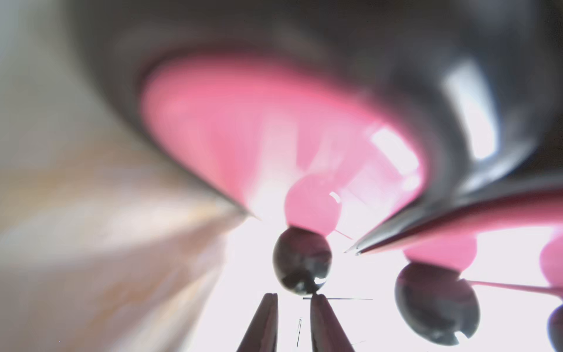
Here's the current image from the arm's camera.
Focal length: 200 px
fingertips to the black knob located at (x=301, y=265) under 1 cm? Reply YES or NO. NO
